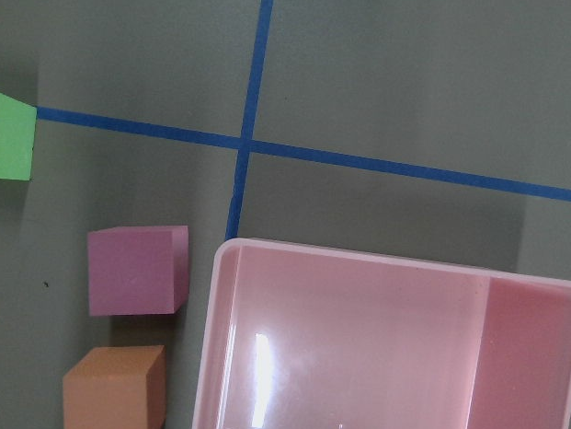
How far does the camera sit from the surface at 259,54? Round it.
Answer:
around 36 cm
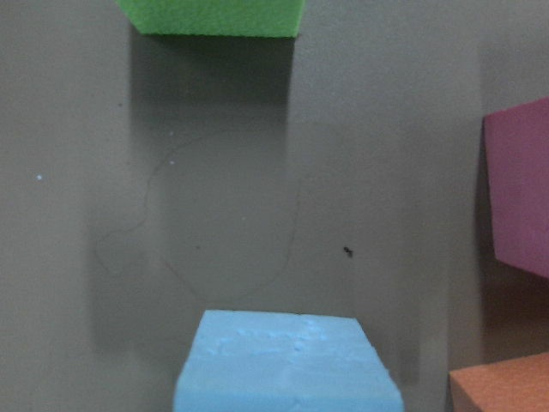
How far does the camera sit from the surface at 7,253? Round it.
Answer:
around 16 cm
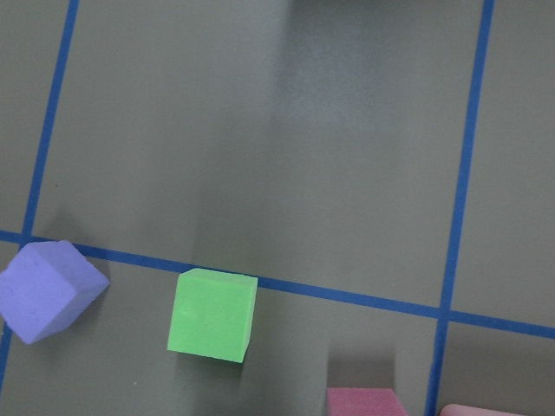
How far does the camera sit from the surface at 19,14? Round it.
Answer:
around 39 cm
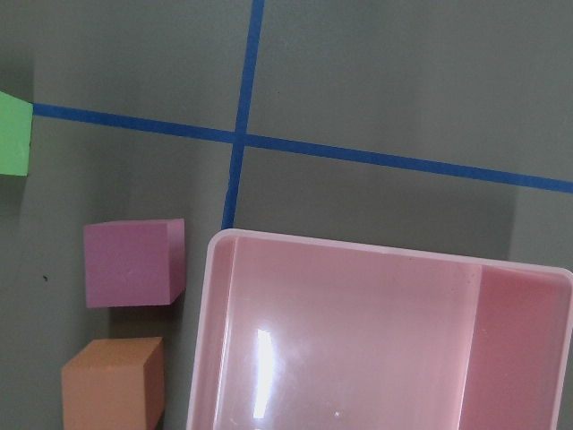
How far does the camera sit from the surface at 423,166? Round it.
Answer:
around 37 cm
